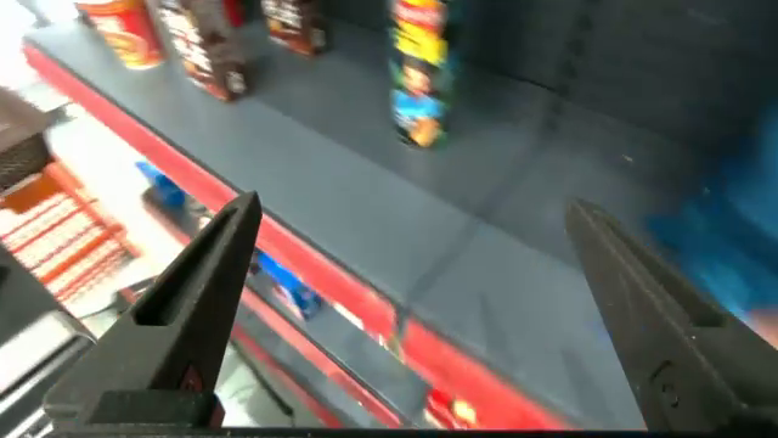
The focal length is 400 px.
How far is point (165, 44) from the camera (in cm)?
65.5
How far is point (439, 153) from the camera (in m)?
0.461
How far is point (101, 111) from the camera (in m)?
0.586
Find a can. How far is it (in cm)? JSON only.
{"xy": [426, 18], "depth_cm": 36.1}
